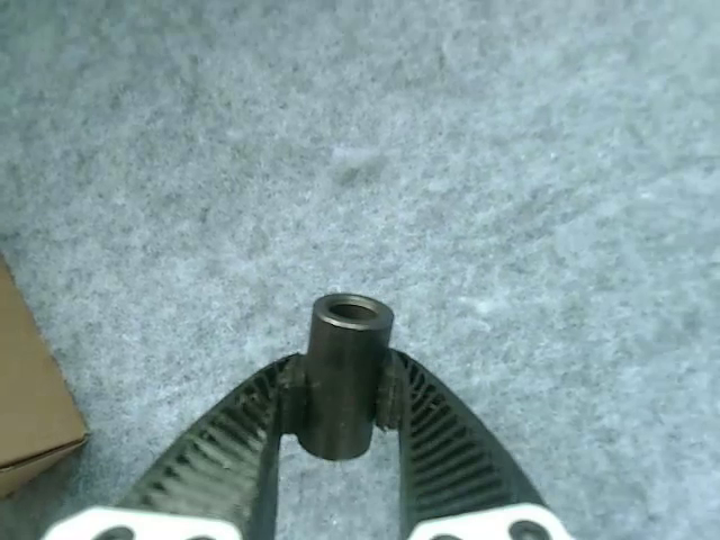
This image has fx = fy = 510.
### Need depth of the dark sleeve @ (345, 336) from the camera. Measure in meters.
0.105 m

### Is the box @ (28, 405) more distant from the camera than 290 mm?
no

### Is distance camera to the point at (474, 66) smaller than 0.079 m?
no

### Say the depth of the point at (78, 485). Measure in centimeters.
17.3 cm

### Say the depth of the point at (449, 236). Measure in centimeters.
15.0 cm

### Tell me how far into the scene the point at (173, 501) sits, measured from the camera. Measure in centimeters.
7.8 cm

